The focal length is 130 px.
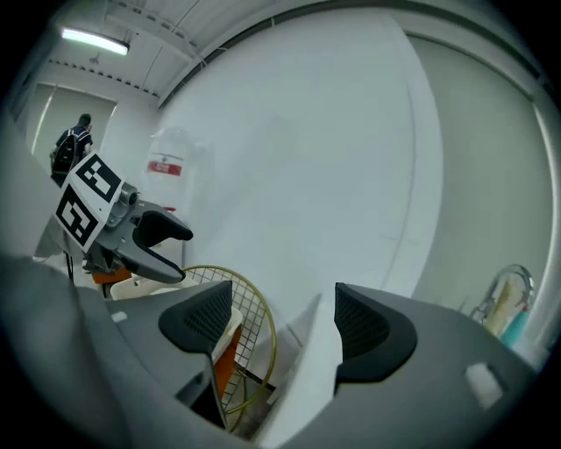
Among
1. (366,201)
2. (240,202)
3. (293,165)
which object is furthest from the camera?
(240,202)

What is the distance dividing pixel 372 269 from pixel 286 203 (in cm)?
30.7

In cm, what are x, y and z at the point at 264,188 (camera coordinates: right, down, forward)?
(-5.9, -10.7, 44.6)

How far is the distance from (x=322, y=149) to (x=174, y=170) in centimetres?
73.6

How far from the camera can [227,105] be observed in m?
0.593

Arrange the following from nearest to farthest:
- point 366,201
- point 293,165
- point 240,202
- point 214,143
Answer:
point 366,201 → point 293,165 → point 240,202 → point 214,143

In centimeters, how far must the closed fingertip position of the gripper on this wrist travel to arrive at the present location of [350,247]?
28.3

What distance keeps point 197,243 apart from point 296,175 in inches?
23.83

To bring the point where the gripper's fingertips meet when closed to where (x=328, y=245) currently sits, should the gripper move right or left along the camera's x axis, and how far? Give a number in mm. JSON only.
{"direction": "right", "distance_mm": 135}

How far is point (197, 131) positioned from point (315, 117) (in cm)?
82.5

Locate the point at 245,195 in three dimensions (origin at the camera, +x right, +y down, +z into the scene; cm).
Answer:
(-13.3, -9.4, 48.4)

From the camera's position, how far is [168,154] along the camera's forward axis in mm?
531

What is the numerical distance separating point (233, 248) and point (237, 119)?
608 mm

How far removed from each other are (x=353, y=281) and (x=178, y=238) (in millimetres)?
412

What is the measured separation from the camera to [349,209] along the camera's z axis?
32.3cm

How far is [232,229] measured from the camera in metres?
0.510

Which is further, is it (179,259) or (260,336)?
(179,259)

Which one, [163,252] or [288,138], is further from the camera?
[163,252]

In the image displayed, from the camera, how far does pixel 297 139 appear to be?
39.5 cm

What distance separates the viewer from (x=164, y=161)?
0.525 m

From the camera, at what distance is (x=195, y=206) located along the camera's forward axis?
25.77 inches

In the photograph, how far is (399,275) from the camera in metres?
0.256

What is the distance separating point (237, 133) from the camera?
1.741 ft

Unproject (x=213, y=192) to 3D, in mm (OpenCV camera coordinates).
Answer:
(-321, -130, 580)

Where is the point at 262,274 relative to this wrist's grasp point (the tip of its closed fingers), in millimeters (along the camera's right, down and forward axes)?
(-58, 135, 332)

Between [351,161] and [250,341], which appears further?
[250,341]

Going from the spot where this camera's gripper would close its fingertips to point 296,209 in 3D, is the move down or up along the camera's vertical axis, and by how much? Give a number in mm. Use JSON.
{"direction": "up", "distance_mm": 86}
